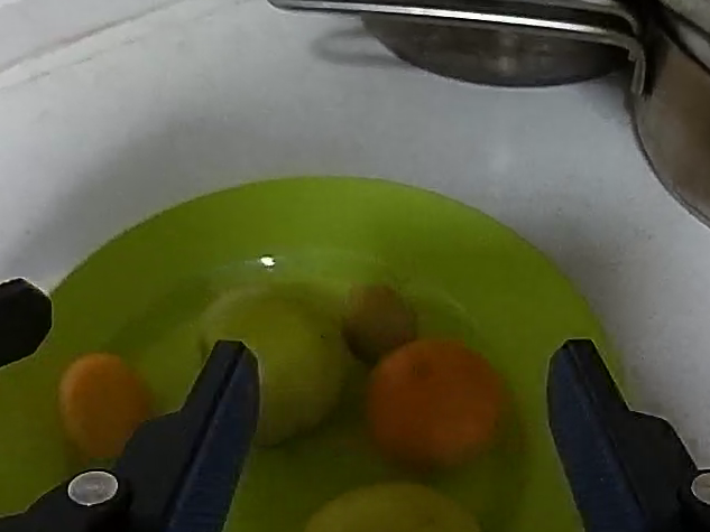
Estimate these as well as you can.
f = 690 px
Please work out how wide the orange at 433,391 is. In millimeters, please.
41mm
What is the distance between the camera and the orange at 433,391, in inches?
7.5in
